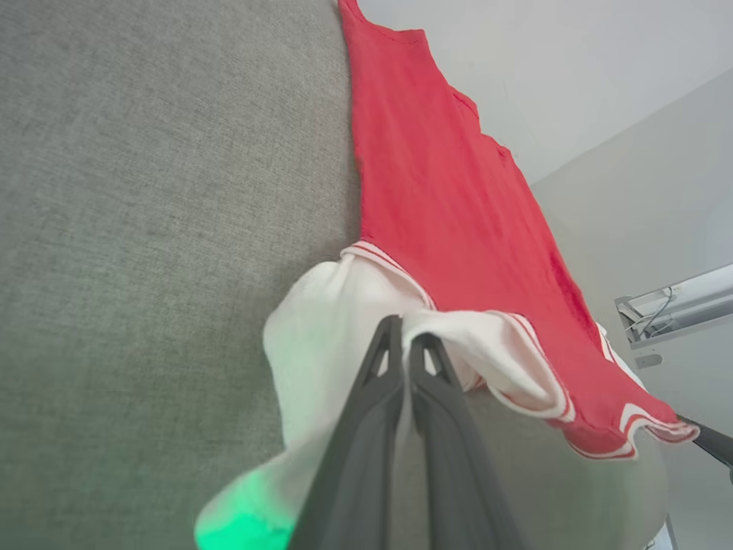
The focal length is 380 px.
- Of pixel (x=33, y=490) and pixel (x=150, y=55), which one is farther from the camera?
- pixel (x=150, y=55)
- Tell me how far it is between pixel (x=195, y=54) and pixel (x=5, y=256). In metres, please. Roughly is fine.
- 0.12 metres
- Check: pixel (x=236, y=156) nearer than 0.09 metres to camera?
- no
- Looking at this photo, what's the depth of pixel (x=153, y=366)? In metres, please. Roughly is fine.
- 0.14 metres
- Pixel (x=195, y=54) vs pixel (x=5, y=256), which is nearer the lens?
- pixel (x=5, y=256)
